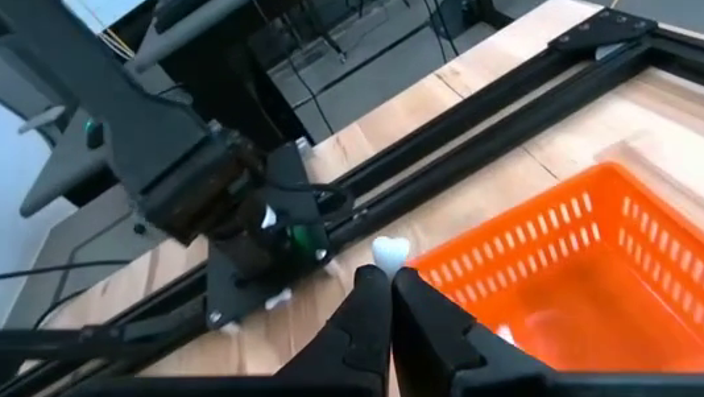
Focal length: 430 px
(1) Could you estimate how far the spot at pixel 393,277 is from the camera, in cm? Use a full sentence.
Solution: The z-distance from the camera to the spot at pixel 393,277 is 9.6 cm.
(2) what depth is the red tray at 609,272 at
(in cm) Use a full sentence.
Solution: The distance between the lens and the red tray at 609,272 is 24.9 cm.
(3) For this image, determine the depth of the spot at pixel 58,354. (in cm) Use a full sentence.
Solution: In this image, the depth of the spot at pixel 58,354 is roughly 35.6 cm.
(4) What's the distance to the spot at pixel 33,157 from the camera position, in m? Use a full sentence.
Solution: The estimated depth of the spot at pixel 33,157 from the camera is 2.799 m.
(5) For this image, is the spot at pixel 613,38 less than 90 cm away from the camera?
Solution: yep
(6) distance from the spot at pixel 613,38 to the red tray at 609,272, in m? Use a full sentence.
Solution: The distance from the spot at pixel 613,38 to the red tray at 609,272 is 0.218 m.
